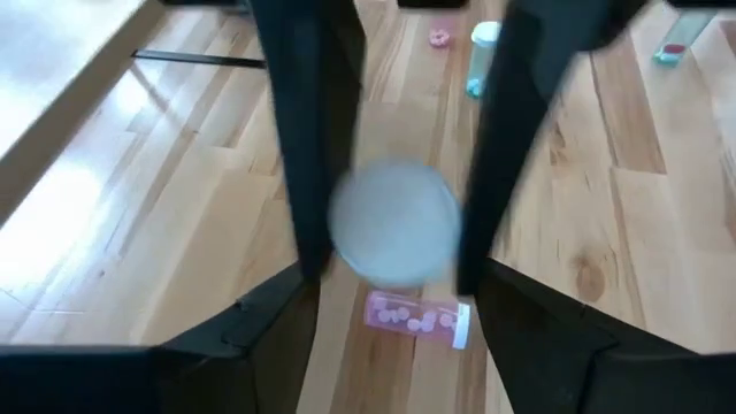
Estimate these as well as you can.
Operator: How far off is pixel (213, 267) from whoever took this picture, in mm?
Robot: 271 mm
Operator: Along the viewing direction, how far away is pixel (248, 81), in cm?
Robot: 37.7 cm
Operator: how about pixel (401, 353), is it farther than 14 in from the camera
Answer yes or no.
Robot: no
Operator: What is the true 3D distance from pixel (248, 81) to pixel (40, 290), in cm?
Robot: 24.8 cm
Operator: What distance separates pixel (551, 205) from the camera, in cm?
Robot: 28.2 cm
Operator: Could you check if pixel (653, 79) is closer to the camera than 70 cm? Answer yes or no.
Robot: yes
